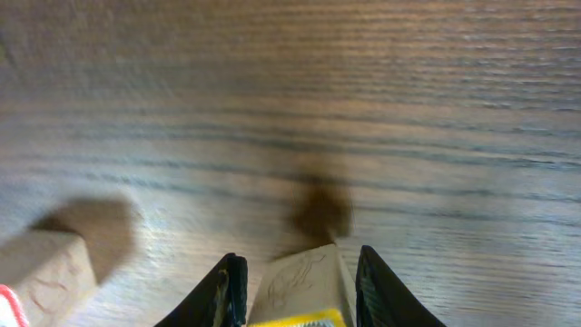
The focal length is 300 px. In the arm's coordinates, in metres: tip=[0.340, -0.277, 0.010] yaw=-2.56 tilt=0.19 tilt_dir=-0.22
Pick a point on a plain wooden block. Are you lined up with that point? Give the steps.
Plain wooden block: at (47, 273)
Going straight down, the gripper lands at: (294, 240)
Gap right in the image ~ -0.090 m
Gap up in the image ~ -0.011 m
Image right, in the arm's axes = (cos(yaw), sin(yaw)) = (cos(-2.56), sin(-2.56)) = (-0.836, -0.549)
Image up, in the arm's axes = (-sin(yaw), cos(yaw)) = (0.549, -0.836)
Move = gap right * image right + gap up * image up = -0.090 * (-0.836, -0.549) + (-0.011) * (0.549, -0.836) = (0.069, 0.059) m
Goal = tip + move = (0.340, -0.277) + (0.069, 0.059) = (0.409, -0.218) m
Distance to move = sqrt(0.069**2 + 0.059**2) = 0.091 m
Lined up (within 0.02 m)? 0.091 >= 0.02, so no
